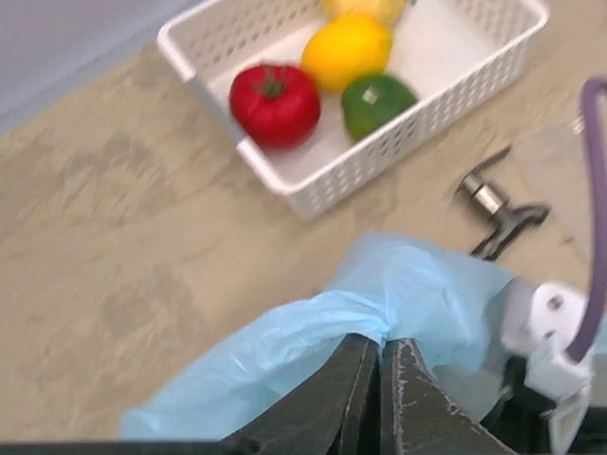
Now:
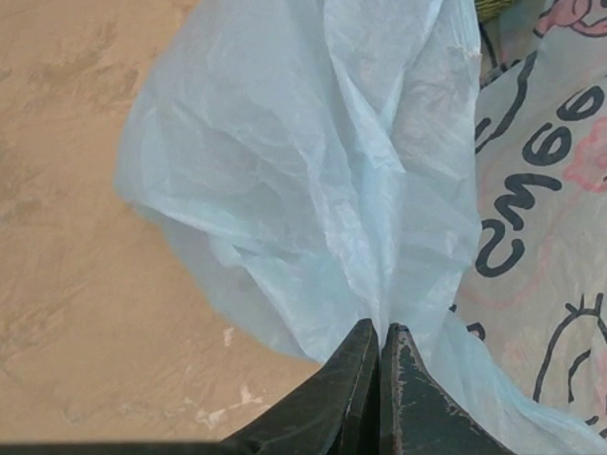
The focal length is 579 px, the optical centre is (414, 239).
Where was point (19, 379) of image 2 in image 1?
out of view
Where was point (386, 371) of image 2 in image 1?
on the gripper
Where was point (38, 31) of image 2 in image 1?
out of view
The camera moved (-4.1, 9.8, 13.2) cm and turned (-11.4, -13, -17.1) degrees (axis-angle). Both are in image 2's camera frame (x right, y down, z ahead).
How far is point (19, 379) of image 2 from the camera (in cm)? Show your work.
Match in image 1: out of view, so can't triangulate
Depth by eye ≈ 35.6 cm
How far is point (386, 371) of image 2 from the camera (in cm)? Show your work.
Match in image 1: it moves with the camera, so can't triangulate
Depth by eye ≈ 11.4 cm
